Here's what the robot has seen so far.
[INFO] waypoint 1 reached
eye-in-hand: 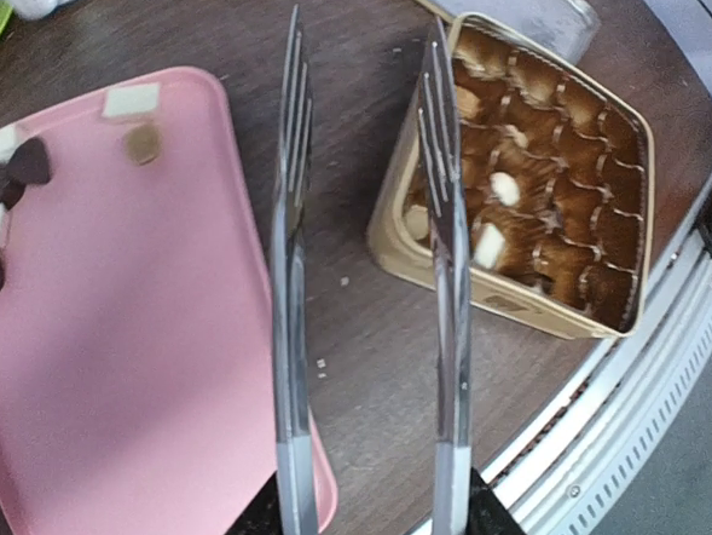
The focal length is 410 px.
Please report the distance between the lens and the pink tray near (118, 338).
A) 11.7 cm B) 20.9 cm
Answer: B
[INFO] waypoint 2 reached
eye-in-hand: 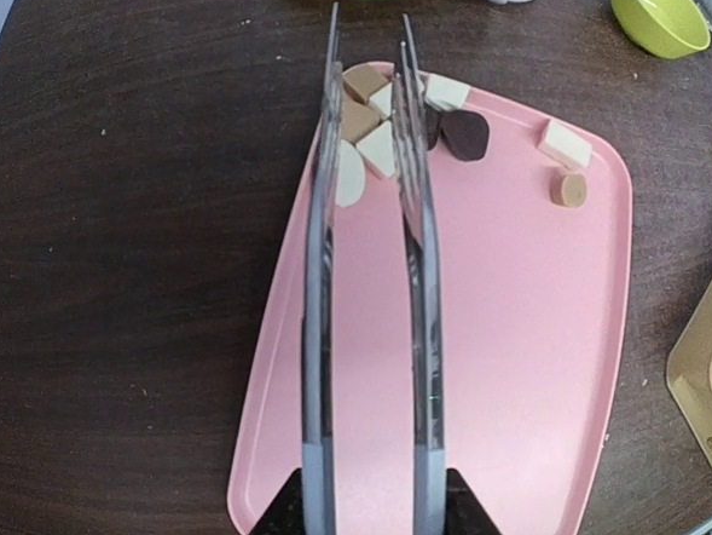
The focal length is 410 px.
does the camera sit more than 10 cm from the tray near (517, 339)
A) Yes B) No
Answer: A
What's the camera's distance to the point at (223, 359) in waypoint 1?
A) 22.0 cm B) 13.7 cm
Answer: A
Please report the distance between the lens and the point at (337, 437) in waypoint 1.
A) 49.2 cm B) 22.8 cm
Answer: B
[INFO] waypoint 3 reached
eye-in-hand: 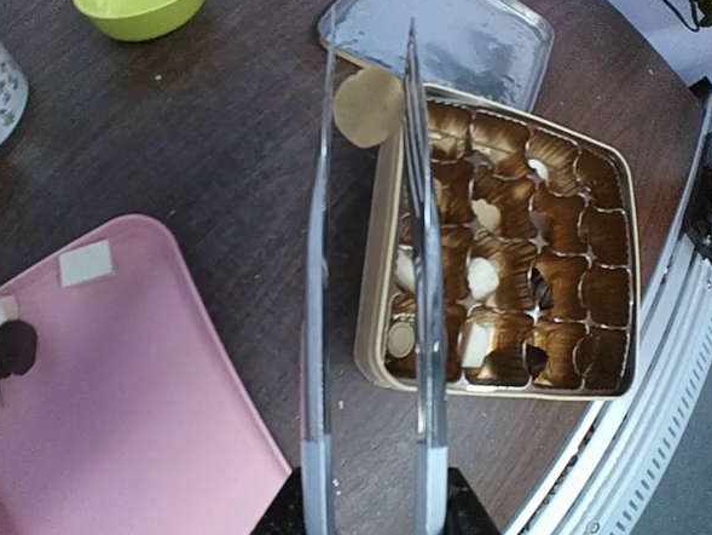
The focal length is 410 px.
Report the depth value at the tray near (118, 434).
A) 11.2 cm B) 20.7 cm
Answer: B
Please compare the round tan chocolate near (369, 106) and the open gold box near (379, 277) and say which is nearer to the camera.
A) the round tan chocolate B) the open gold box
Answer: A
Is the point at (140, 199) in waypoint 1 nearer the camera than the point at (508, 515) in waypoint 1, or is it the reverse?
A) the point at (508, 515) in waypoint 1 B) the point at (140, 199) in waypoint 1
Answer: A
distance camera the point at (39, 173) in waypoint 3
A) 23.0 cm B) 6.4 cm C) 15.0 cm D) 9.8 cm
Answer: A
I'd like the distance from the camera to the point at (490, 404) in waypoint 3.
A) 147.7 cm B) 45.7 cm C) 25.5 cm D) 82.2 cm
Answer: C
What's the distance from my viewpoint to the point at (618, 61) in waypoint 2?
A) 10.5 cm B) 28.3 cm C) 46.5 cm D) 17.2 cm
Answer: B
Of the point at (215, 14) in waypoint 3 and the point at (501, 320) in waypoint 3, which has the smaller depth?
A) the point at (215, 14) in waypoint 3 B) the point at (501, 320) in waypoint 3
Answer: B
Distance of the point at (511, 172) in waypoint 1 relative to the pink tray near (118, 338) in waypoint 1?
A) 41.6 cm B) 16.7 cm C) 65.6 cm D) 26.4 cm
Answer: D
